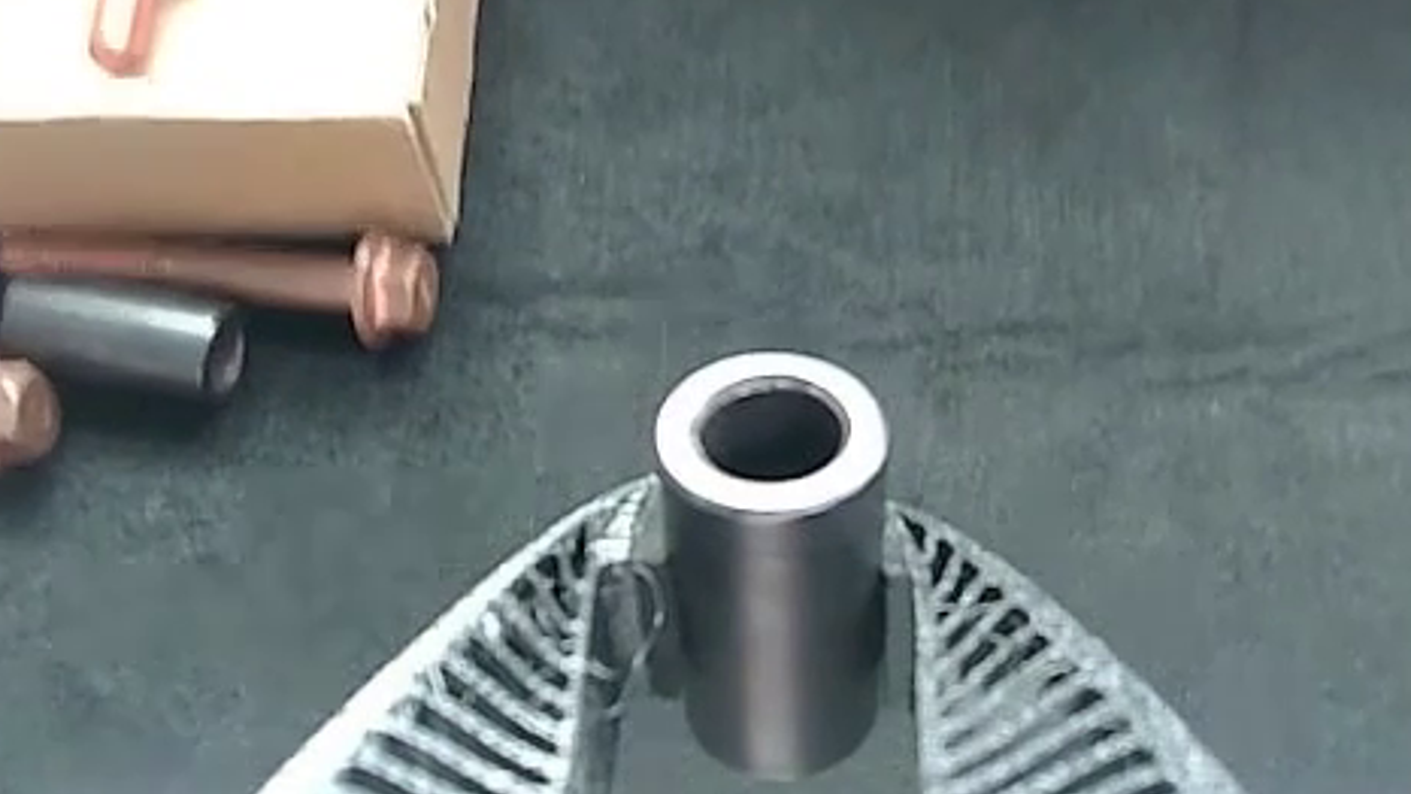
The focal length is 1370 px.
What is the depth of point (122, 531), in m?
0.234
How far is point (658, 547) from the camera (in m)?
0.119
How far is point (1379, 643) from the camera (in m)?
0.242
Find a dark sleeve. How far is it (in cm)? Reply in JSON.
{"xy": [773, 565], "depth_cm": 11.1}
